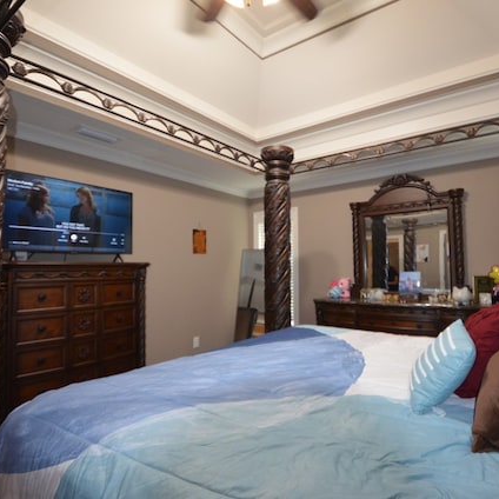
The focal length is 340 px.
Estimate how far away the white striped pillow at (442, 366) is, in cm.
106.9
